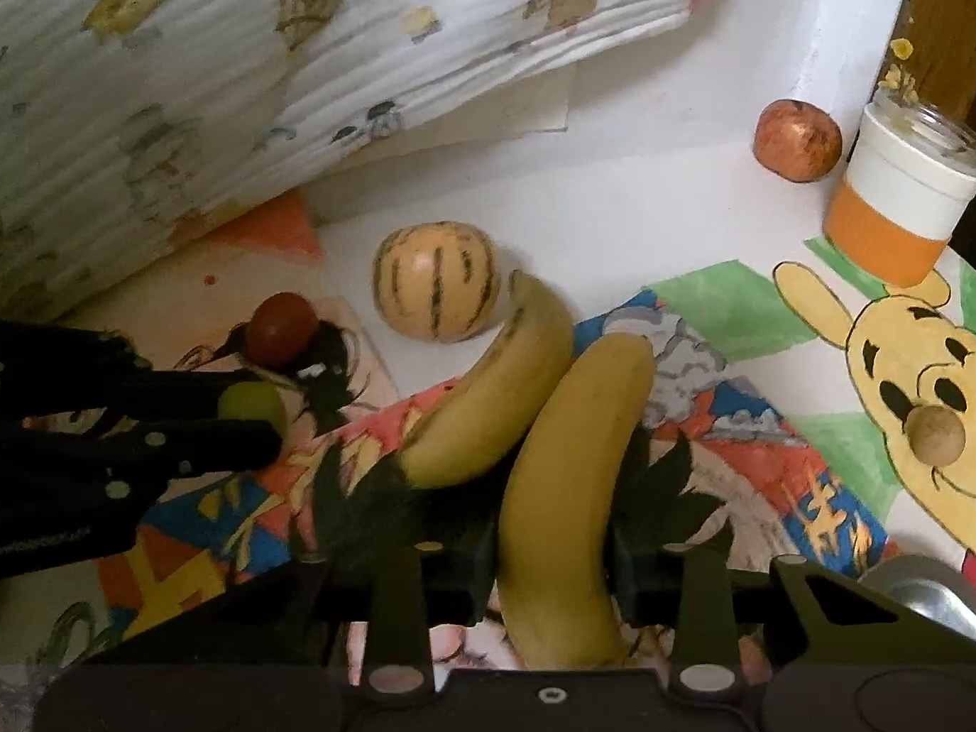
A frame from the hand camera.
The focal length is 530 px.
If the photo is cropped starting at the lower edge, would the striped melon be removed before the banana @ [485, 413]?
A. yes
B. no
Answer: B
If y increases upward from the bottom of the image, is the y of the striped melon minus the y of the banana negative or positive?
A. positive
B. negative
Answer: A
